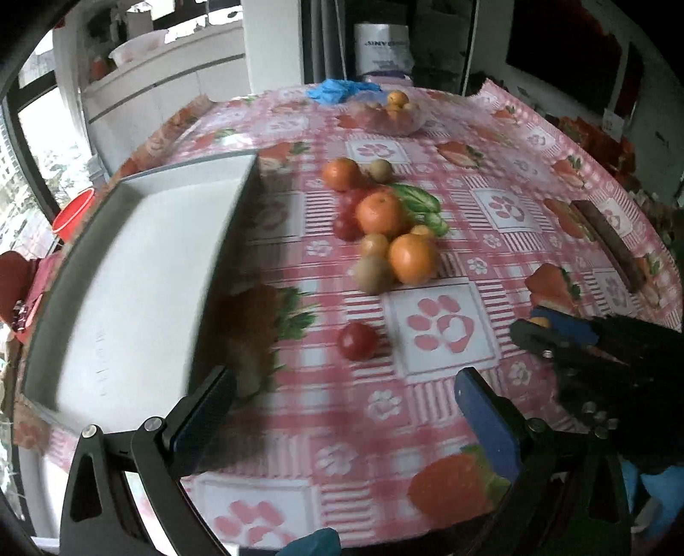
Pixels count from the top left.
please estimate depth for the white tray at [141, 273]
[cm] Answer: 18.8
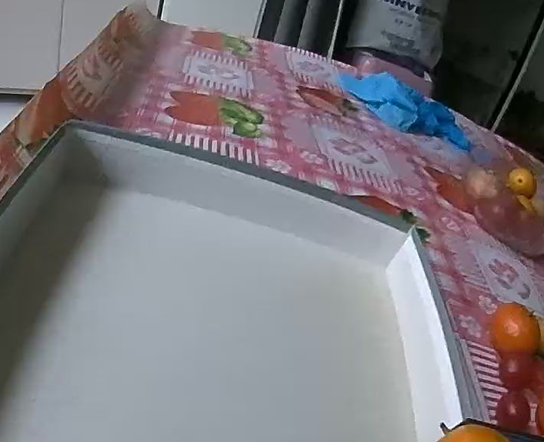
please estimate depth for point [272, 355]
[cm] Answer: 20.6
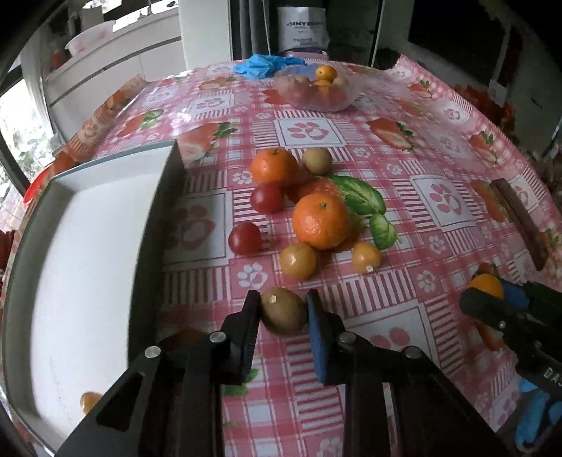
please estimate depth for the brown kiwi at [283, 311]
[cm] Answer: 10.5
